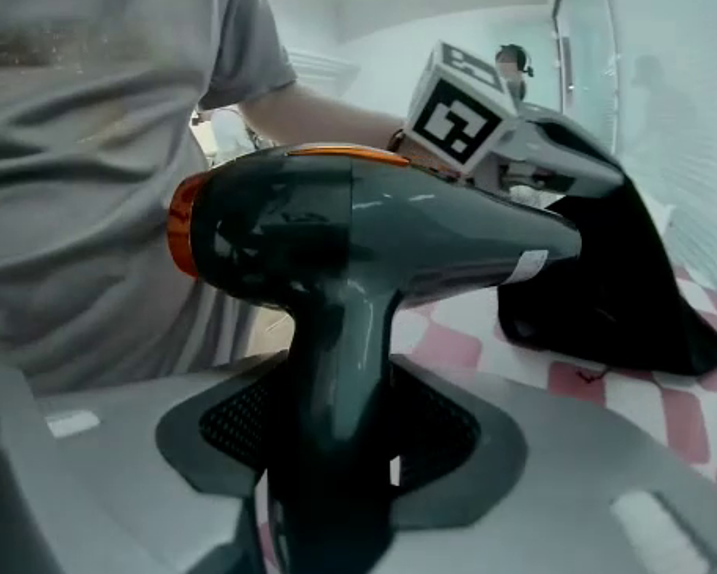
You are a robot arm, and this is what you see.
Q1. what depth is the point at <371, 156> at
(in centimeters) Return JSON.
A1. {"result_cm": 9.1}

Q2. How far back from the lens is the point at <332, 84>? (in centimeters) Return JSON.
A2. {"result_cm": 292.8}

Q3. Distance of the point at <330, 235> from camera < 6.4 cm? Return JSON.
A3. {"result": false}

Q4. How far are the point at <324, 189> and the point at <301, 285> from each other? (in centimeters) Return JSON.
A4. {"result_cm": 3.9}

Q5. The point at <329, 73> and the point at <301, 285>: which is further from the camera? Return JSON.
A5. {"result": "point at <329, 73>"}

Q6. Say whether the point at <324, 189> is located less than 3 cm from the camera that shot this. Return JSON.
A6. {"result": false}

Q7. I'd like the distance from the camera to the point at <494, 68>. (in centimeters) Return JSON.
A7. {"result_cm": 12.3}

